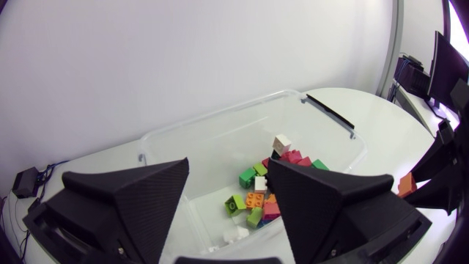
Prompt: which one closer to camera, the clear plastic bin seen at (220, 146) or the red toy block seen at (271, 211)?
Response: red toy block

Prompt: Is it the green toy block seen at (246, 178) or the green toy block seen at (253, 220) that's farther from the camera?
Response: green toy block seen at (246, 178)

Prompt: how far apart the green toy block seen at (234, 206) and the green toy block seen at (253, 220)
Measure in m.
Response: 0.046

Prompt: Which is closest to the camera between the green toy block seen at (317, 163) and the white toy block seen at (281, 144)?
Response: green toy block

